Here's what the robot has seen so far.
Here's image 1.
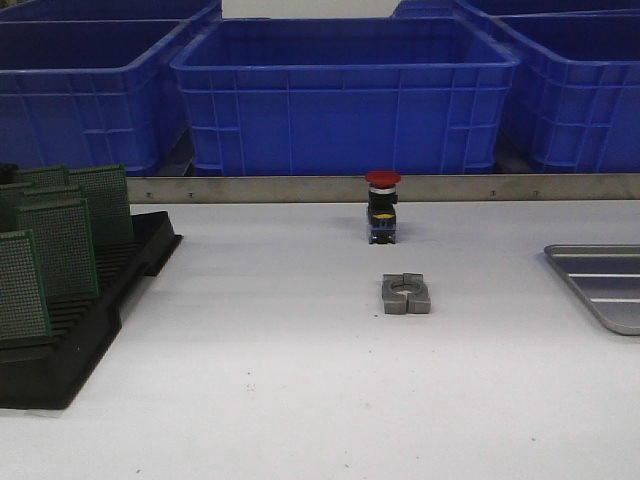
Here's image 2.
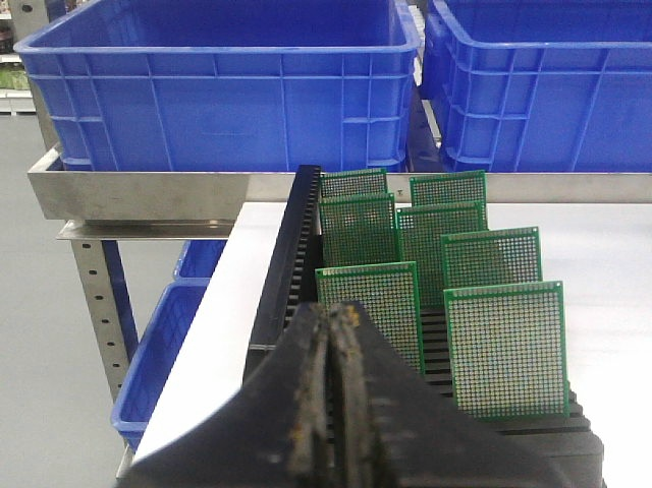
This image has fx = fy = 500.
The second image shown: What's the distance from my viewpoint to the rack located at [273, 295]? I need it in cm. 27.1 centimetres.
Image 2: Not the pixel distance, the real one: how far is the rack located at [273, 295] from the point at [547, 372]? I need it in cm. 15.4 centimetres.
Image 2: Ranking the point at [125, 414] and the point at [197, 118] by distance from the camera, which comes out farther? The point at [125, 414].
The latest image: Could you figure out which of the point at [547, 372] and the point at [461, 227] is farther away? The point at [461, 227].
